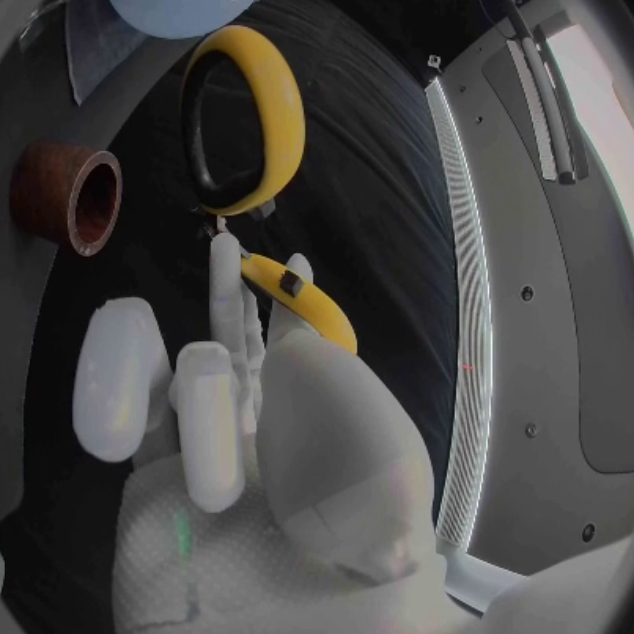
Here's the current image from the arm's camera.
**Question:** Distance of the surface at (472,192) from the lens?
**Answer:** 135.4 centimeters

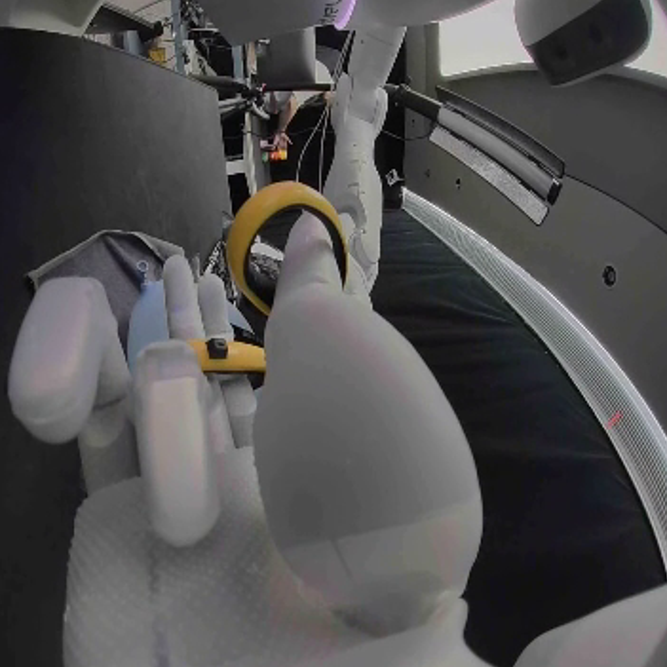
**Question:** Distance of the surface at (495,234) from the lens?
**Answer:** 164.7 centimeters

